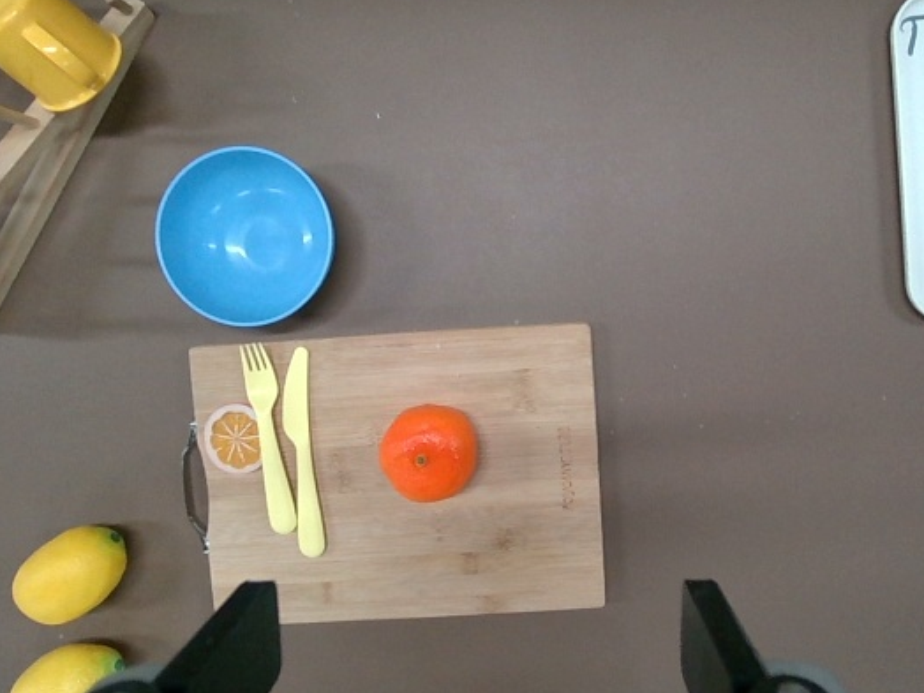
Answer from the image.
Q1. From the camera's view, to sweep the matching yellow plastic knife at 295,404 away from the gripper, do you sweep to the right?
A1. No

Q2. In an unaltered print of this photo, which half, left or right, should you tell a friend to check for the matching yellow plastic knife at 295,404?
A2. Left

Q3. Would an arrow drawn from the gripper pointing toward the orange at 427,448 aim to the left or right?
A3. Left

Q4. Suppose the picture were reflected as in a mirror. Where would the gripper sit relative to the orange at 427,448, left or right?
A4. Left

